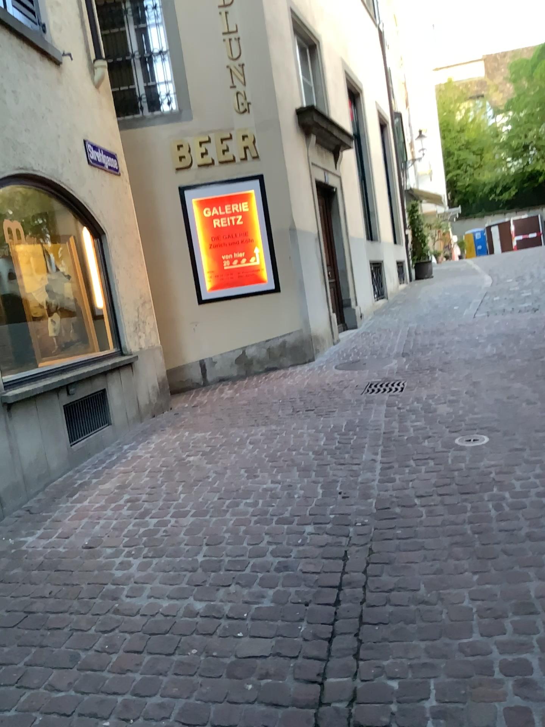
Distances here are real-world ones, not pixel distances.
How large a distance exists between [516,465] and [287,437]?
1.73 metres

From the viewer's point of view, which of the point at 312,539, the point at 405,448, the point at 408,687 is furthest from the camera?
the point at 405,448

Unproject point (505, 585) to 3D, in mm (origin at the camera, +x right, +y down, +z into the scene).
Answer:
(867, 849, 2250)

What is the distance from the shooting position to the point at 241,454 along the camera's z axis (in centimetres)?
424

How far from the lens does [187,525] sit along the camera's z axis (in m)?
3.14

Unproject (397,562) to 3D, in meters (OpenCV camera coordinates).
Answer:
(0.53, 0.86, 2.54)

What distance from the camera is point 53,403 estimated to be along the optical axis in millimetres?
4211

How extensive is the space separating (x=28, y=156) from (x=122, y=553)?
294 centimetres

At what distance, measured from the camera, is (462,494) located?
3088 mm

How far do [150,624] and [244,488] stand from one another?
52.5 inches

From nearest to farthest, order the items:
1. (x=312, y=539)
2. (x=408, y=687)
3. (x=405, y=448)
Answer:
(x=408, y=687), (x=312, y=539), (x=405, y=448)

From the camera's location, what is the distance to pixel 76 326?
4.81 meters

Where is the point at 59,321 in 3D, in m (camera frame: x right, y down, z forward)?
(-1.60, -0.26, 4.60)

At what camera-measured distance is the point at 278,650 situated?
81.8 inches

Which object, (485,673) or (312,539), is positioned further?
(312,539)

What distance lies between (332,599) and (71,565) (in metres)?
1.27

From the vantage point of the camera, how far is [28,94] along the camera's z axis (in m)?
4.36

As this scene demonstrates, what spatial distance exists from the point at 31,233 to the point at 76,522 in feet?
7.09

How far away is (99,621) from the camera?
2.36 meters

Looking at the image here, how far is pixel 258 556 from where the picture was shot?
8.95 feet

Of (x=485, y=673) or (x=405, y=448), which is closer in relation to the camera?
(x=485, y=673)

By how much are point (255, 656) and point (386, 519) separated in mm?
1103
